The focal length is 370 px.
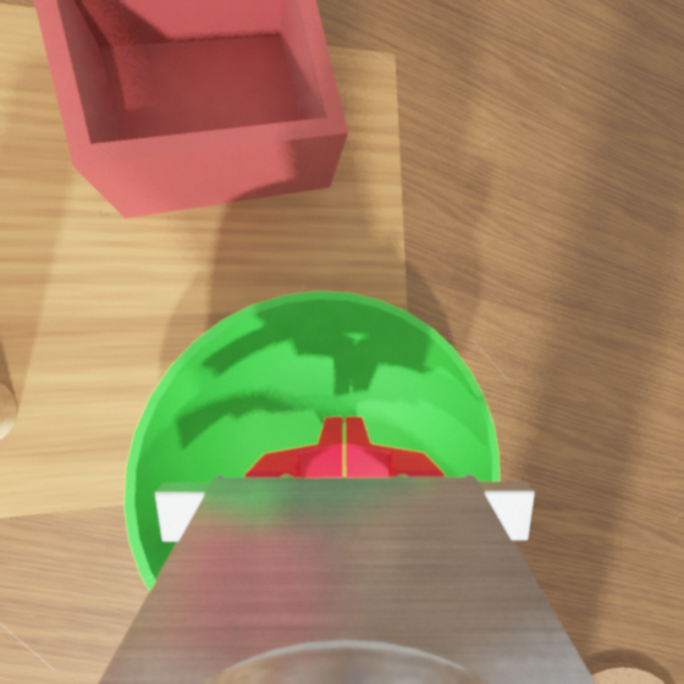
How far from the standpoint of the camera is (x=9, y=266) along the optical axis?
15.7 cm

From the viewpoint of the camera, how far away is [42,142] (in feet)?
0.534

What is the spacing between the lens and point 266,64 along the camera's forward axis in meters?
0.181

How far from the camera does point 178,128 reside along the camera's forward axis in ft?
0.562

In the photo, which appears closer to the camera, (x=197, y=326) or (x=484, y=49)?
(x=197, y=326)

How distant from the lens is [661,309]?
222 mm

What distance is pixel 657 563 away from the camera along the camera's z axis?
0.692 ft

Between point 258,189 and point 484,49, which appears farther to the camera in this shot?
point 484,49

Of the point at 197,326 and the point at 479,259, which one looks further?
the point at 479,259

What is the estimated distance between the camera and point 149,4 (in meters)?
0.153

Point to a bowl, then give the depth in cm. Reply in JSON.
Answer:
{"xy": [290, 393], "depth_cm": 17.2}

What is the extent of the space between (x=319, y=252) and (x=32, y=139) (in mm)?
134

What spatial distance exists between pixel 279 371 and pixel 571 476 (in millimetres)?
171

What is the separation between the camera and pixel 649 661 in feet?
0.676

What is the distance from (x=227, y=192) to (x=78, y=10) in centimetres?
8.8

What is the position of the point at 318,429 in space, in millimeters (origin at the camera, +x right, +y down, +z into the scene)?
(-11, 41, 174)

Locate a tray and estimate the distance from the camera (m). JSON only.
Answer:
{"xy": [192, 89], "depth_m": 0.173}

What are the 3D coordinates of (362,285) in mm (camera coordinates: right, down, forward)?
(10, -29, 187)

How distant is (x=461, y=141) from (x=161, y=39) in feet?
0.509
